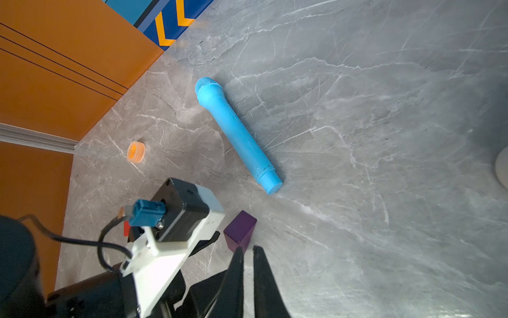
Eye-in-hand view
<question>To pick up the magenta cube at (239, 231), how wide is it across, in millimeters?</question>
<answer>36</answer>
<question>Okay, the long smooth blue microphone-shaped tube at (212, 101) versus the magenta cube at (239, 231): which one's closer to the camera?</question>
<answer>magenta cube</answer>
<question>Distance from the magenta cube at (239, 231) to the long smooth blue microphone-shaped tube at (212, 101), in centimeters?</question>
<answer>19.8</answer>
